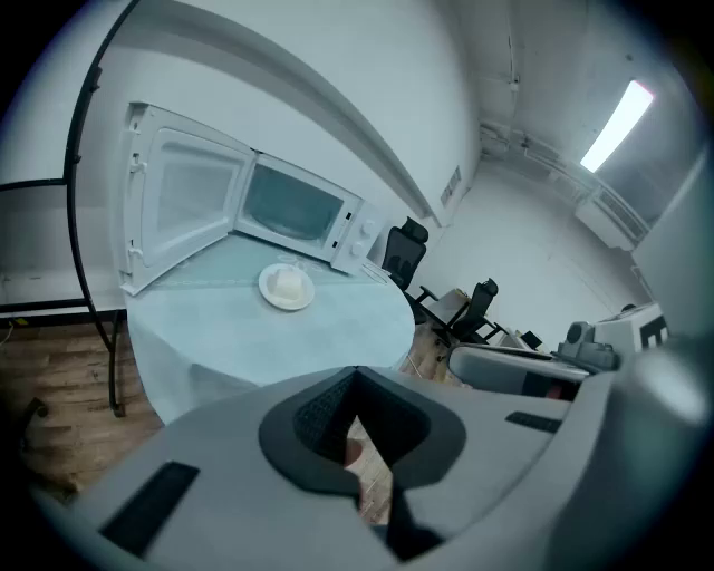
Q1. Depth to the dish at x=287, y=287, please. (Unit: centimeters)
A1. About 32.4 centimeters

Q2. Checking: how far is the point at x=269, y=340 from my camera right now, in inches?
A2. About 9.4 inches

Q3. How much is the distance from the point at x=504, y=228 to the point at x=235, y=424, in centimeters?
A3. About 304.9 centimeters

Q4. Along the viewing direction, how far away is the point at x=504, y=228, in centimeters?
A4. About 193.2 centimeters

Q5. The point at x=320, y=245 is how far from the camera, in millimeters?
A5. About 563 millimeters

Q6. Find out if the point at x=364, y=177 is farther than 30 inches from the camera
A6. Yes

